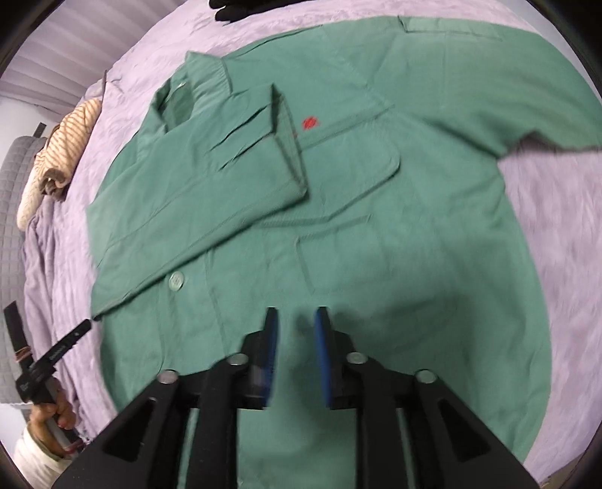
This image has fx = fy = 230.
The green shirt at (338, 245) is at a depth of 15.5 cm.
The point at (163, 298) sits 20.8 cm from the camera.
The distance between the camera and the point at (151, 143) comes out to 25.1 cm.
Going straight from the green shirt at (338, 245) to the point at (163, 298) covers 18.1 cm.
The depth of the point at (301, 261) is 16.3 cm.
